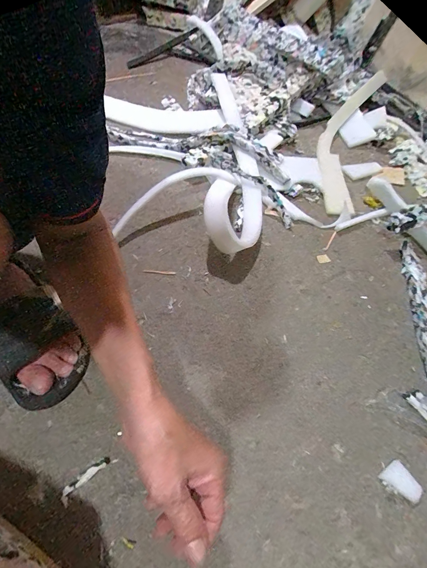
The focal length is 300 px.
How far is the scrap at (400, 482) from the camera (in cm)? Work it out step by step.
Edge pixels: (386, 466), (418, 503)
Real size ≈ 5.7 cm
Apparent size = √((418 − 386)² + (503 − 466)²) = 49 px
Distance from the camera = focal length × real size / apparent size = 300 × 5.7 / 49 = 34.9 cm
